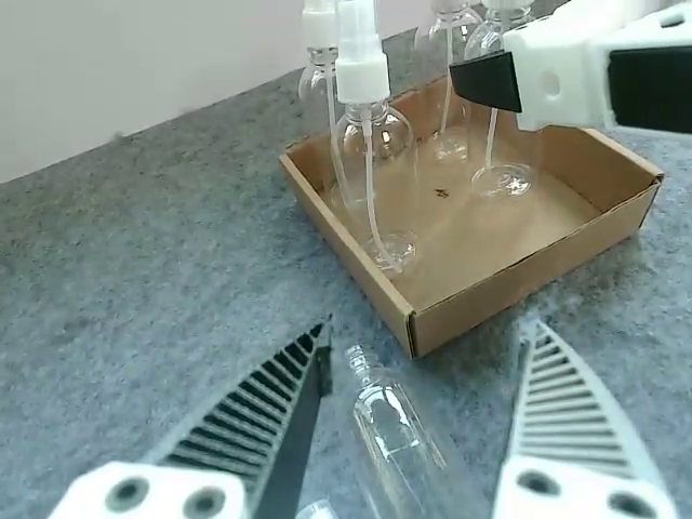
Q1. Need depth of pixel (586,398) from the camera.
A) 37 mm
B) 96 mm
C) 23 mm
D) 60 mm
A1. B

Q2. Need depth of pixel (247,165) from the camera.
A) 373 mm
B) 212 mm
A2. A

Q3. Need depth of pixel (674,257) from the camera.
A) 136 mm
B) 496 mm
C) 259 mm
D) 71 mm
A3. C

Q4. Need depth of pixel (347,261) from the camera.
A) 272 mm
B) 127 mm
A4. A

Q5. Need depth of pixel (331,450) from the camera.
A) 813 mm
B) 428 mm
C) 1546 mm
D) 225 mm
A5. D

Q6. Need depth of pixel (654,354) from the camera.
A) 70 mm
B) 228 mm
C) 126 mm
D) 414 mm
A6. B

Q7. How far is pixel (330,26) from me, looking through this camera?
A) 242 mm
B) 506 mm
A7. A

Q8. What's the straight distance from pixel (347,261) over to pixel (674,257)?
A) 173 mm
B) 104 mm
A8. A

